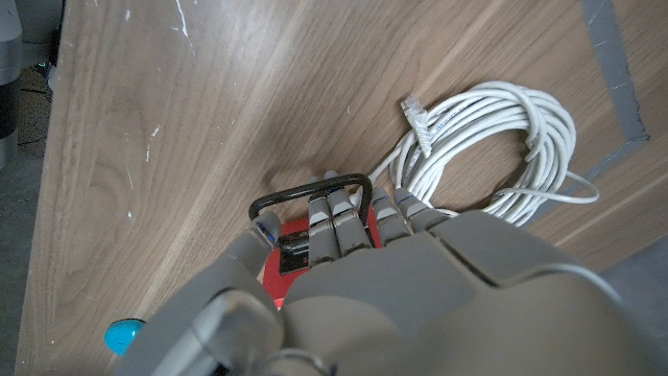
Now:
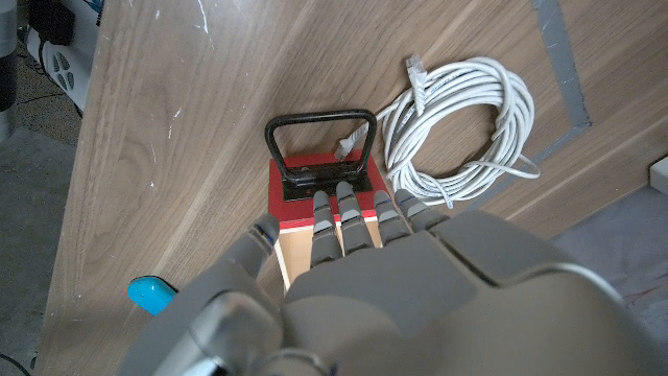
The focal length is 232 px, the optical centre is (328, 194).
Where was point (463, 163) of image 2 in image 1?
[496, 190]
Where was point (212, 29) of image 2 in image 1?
[192, 32]
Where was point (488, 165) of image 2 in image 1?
[526, 192]
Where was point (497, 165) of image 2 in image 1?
[537, 192]
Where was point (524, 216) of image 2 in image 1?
[567, 248]
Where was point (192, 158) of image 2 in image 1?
[175, 183]
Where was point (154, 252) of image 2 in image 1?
[136, 291]
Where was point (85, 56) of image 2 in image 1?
hidden
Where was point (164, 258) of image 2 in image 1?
[147, 298]
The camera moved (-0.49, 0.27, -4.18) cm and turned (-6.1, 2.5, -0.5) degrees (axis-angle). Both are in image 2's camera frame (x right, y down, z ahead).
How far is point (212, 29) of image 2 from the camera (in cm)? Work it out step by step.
Match in image 1: (192, 32)
Lens distortion: small, but non-square pixels can throw off triangulation
Depth ~ 17.8 cm
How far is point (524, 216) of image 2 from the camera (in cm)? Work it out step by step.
Match in image 1: (567, 248)
Lens distortion: small
Without the rotation = (567, 248) rotated by (6.1, -2.5, 0.5) degrees = (543, 223)
Parallax in x = 543 - 524 = 19 px
Pixels from centre = 543 - 328 = 215 px
Depth = (focal length * move right - pixels from centre * move ahead) / parallax = (232 * (-0.49) - 215 * (-4.18)) / 19 = (-113.68 - (-898.7)) / 19 = 785.02 / 19 = 41.3 cm
